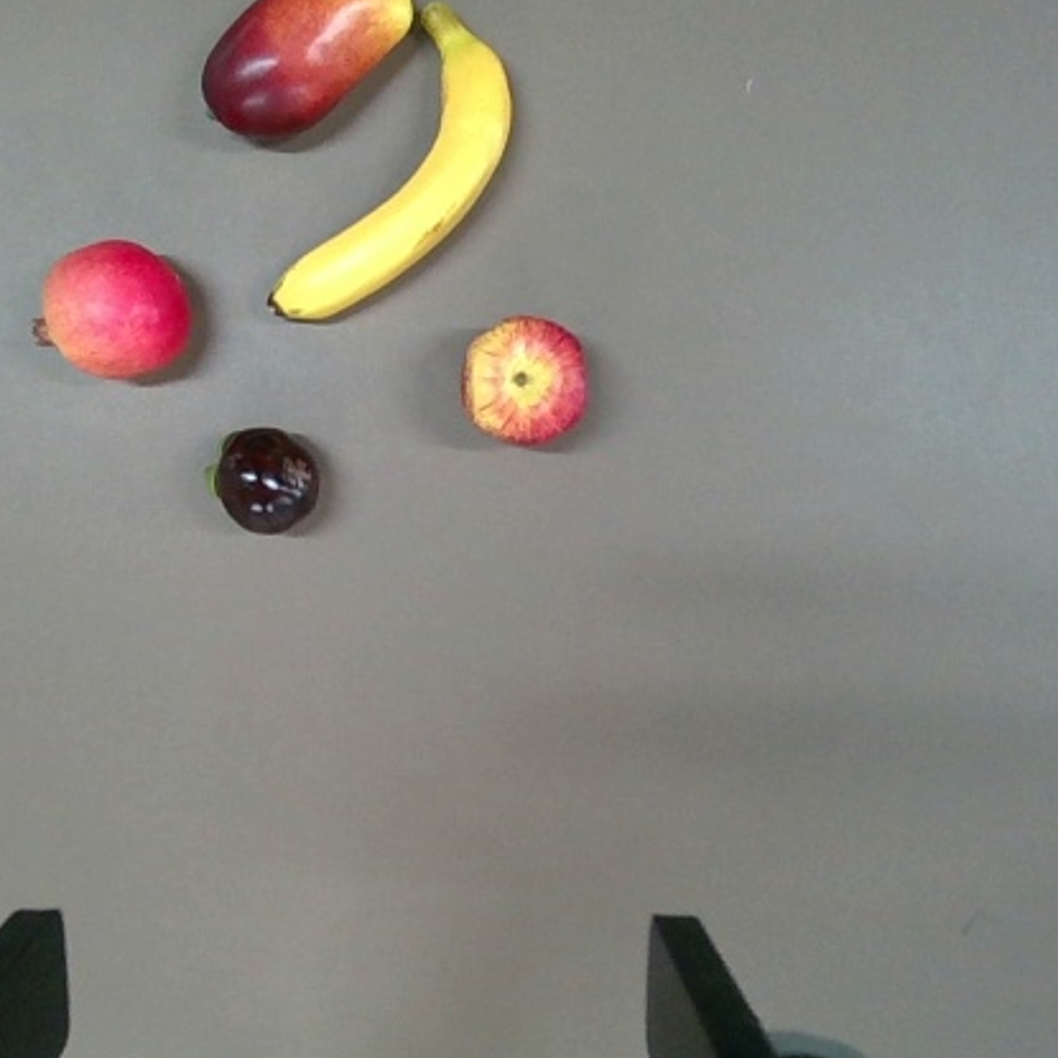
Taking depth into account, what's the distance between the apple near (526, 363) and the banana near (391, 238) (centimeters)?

Best guess: 10.4 centimeters.

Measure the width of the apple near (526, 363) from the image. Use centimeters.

About 6.4 centimeters.

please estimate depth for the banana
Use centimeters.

54.2 centimeters from the camera.

